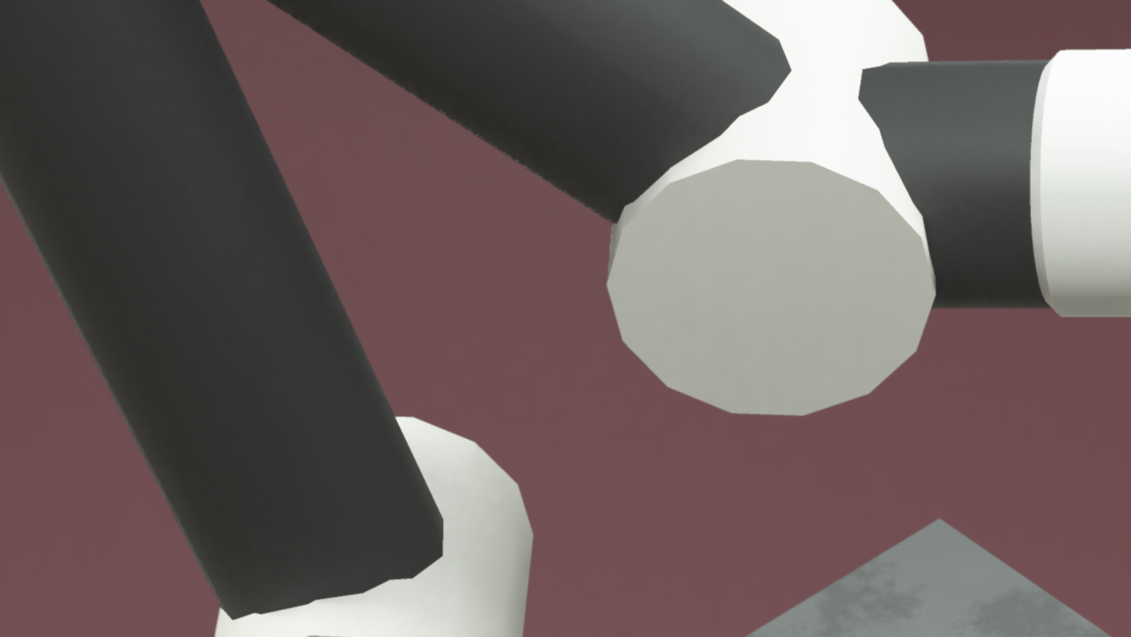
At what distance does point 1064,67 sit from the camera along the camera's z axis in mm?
1096

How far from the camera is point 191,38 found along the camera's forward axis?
1.05 m

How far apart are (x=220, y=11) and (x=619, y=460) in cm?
53.7

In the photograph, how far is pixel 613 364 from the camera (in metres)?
2.72

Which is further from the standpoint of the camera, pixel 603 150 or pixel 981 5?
pixel 981 5

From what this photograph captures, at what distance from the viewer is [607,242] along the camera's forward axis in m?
2.81

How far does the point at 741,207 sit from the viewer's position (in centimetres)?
108.5

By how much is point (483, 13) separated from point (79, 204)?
10.5 centimetres

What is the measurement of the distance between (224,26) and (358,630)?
1.91 m

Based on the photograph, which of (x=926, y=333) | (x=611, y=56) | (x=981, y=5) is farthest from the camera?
(x=981, y=5)

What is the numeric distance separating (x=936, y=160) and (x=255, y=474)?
0.601ft

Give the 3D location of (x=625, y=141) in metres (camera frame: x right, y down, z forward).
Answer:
(0.014, -0.042, 1.080)

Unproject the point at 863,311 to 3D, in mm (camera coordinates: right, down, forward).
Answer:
(73, -2, 1102)

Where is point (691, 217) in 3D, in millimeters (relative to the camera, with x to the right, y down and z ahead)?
(31, -24, 1088)

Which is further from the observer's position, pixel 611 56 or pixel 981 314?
pixel 981 314

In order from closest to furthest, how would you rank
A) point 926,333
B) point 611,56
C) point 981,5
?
point 611,56, point 926,333, point 981,5

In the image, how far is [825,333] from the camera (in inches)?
43.57

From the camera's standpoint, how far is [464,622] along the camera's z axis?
113.7 centimetres

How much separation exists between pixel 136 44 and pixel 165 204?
4.2 centimetres

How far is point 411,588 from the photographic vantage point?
113.4 centimetres

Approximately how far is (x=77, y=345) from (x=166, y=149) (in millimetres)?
1693

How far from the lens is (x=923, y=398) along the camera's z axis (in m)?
2.69

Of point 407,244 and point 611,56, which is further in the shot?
point 407,244
